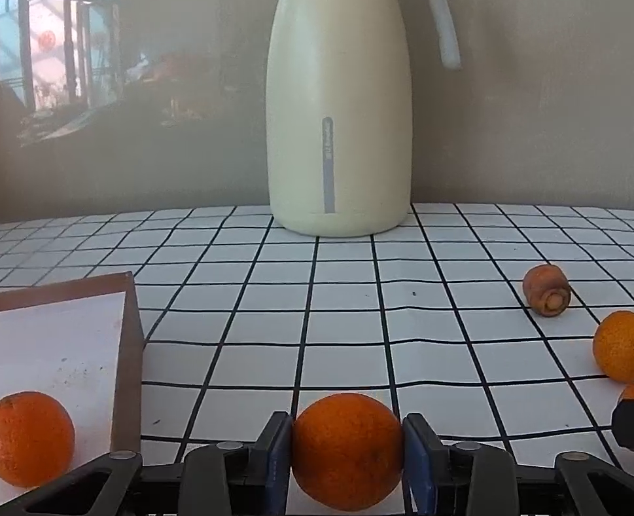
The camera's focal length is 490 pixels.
Prompt: is the surface at (422, 454) further away than 200mm from cam
(A) Yes
(B) No
Response: B

Prompt: Along the viewing direction, how far away is the surface at (433, 60)?
(A) 323mm
(B) 490mm
Response: B

Prompt: Guess how far the surface at (51, 86) is from the lens.
(A) 1127mm
(B) 525mm
Response: B

Prompt: The surface at (59, 192): less than 400mm from camera?
(A) Yes
(B) No
Response: B

Prompt: Now find how far the surface at (602, 137) is from the surface at (59, 192).
(A) 1435mm
(B) 678mm
(C) 151mm
(D) 320mm
Response: B

